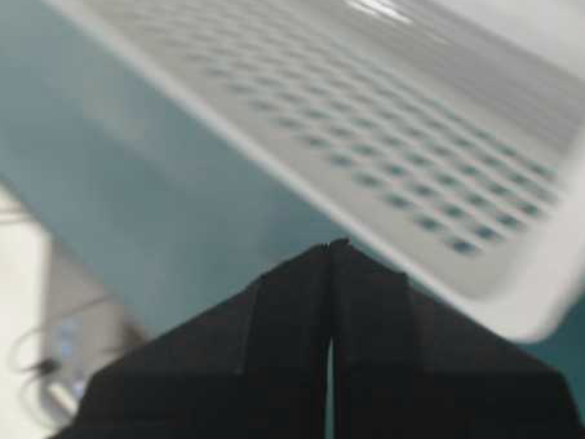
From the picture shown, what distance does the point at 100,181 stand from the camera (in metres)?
0.634

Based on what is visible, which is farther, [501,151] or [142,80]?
[142,80]

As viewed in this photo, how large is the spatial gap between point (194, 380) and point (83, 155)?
0.572m

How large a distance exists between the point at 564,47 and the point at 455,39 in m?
0.057

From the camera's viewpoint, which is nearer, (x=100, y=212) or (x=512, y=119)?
(x=512, y=119)

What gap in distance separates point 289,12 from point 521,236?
0.568 feet

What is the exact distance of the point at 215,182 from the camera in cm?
54.6

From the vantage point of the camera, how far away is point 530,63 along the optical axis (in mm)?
384

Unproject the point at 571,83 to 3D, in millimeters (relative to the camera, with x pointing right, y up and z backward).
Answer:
(124, 61, -371)

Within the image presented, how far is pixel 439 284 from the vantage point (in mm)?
292

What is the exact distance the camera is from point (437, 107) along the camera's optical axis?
1.325ft

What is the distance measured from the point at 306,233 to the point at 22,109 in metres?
0.308

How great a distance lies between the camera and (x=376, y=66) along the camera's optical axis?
410 mm

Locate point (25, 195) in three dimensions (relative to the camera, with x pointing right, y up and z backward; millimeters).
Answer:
(-229, 20, -717)

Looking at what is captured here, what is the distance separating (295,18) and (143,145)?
0.664ft

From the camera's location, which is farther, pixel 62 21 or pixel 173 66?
pixel 62 21

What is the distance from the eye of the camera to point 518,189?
1.165 ft

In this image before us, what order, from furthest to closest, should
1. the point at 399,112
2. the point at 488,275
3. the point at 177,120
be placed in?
the point at 177,120 > the point at 399,112 > the point at 488,275

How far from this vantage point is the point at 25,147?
2.290 feet

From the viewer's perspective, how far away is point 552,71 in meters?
0.377

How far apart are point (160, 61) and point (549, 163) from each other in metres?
0.180

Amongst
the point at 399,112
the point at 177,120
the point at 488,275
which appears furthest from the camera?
the point at 177,120

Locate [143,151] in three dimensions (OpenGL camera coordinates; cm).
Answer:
(-10.5, 4.8, -58.9)
